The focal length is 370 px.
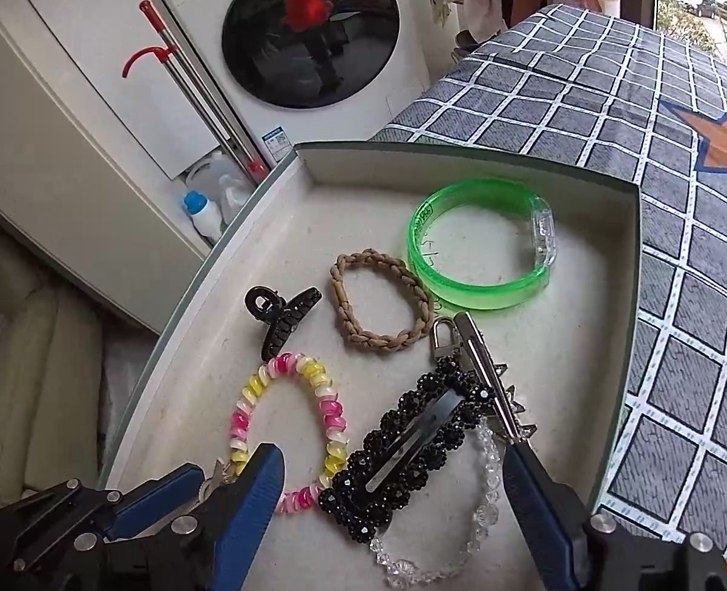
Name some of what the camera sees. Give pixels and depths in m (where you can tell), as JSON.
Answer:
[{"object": "black beaded clip", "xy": [408, 456], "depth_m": 0.128}, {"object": "clear bead bracelet", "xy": [451, 553]}]

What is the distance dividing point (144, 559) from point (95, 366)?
1.174 meters

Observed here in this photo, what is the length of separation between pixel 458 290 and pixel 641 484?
11.6cm

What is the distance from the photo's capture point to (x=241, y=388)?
186 mm

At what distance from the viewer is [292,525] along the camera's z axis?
0.138 meters

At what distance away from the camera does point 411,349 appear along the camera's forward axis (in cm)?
16.5

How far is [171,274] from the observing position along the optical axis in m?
0.857

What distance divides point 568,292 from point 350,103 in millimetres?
1076

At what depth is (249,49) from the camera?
79.6cm

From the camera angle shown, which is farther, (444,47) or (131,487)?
(444,47)

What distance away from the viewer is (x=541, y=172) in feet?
0.543

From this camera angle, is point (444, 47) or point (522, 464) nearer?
point (522, 464)

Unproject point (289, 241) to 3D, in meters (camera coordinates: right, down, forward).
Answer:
(-0.047, -0.035, 0.233)

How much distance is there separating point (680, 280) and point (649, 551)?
15.1cm

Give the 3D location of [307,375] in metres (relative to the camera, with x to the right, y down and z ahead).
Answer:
(-0.026, 0.036, 0.164)

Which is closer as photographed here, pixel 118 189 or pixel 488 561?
pixel 488 561

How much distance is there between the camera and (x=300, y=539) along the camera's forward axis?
0.437 feet

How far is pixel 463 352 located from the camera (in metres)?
0.151
